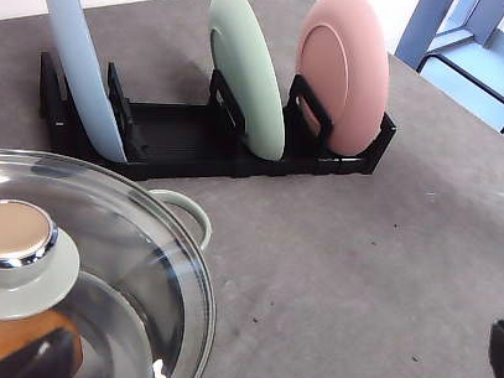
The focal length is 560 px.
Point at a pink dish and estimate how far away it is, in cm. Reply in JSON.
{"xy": [342, 56], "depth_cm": 63.0}
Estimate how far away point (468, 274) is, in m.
0.679
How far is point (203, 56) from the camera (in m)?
0.846
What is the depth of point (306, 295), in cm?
57.6
